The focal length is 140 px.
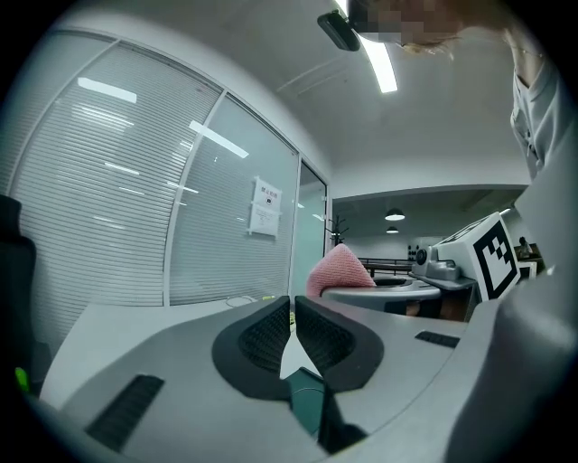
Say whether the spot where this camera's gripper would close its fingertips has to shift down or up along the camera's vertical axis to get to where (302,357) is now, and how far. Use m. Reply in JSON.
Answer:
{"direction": "down", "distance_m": 0.383}

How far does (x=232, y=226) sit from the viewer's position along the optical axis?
2.965 ft

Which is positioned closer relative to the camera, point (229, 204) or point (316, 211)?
point (229, 204)

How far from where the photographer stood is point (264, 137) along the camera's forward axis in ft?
3.633

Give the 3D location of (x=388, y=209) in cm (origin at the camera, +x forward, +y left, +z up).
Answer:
(276.4, -236.6, 50.1)

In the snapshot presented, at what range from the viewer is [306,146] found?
5.596 ft

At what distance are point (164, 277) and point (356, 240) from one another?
358.5cm

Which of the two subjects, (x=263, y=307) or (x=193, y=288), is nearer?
(x=263, y=307)

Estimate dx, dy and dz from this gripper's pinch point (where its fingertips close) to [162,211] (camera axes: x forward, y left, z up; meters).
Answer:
(0.451, 0.667, 0.156)

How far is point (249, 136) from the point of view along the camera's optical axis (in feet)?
3.226

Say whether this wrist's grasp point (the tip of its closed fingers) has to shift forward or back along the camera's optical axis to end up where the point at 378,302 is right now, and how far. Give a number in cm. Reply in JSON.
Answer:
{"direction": "back", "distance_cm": 2.2}

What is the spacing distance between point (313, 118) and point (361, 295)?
8.393 ft

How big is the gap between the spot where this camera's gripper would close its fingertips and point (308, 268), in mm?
1738

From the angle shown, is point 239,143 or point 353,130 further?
point 353,130

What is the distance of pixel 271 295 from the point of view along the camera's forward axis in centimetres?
117.4

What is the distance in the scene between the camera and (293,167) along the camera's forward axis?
56.83 inches

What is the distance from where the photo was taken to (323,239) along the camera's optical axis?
213.0cm

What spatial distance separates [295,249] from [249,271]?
67.5 centimetres

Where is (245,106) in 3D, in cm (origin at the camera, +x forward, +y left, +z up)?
(90.1, 36.8, 107.0)

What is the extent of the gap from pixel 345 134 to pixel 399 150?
100.3cm

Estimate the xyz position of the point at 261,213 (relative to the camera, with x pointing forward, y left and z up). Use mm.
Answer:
(1094, 217, 137)

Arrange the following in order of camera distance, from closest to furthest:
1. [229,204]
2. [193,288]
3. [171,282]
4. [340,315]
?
[340,315] → [171,282] → [193,288] → [229,204]

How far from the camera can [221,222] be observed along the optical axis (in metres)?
0.841

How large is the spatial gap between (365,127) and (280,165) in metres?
1.912

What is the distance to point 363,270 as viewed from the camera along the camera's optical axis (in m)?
0.118

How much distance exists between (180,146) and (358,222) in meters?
3.461

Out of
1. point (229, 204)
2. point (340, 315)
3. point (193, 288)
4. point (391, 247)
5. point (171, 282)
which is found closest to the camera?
point (340, 315)
